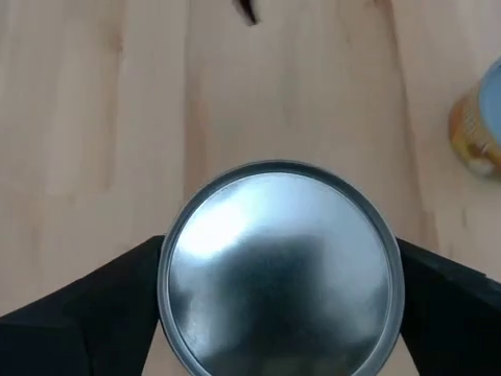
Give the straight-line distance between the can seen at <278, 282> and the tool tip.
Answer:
0.5 in from the fingertips.
